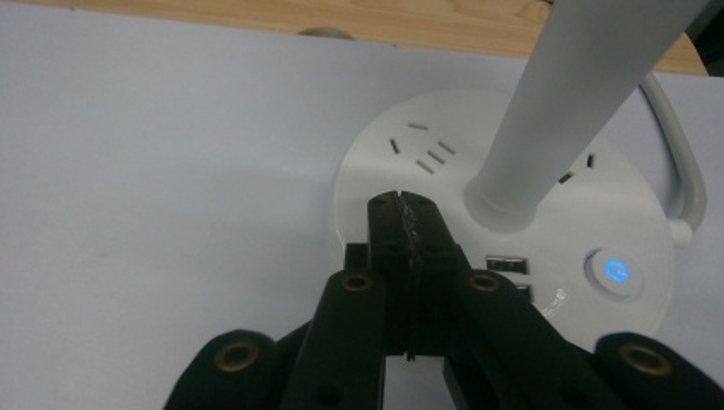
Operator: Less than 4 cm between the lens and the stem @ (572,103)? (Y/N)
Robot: N
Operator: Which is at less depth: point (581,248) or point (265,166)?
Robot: Point (581,248)
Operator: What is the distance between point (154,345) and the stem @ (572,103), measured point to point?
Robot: 14.9 cm
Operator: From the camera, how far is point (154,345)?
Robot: 13.2 cm
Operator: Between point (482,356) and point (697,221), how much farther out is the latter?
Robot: 8.4 cm
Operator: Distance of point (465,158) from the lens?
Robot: 13.9 cm
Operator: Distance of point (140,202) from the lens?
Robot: 16.1 cm
